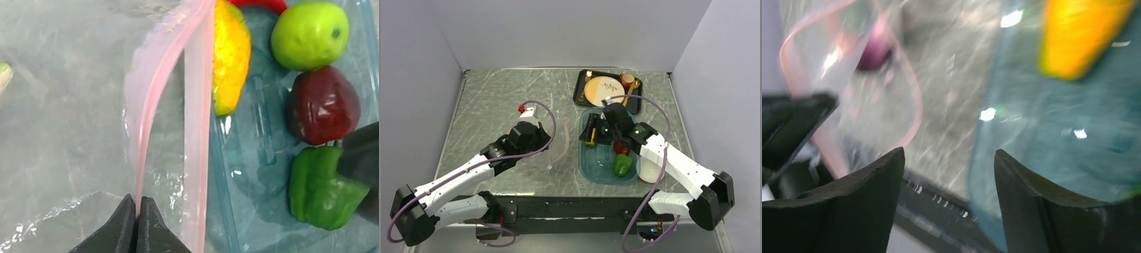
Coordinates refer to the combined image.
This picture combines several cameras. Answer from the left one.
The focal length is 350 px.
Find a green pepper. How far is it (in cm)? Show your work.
Location: (323, 189)
Edge pixels: (297, 154), (346, 223)
Span in the image = √((346 − 297)² + (223 − 154)²) = 85 px
Real span ≈ 9.1 cm
Depth = focal length × real span / span in the image = 350 × 9.1 / 85 = 37.5 cm
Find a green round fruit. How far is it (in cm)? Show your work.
Location: (310, 34)
Edge pixels: (271, 36), (349, 36)
Span in the image = 349 − 271 = 78 px
Real span ≈ 8.1 cm
Depth = focal length × real span / span in the image = 350 × 8.1 / 78 = 36.3 cm
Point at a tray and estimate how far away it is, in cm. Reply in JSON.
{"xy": [253, 240], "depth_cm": 38.8}
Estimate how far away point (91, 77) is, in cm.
31.7
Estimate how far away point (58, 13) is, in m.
0.31
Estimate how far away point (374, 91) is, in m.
0.52
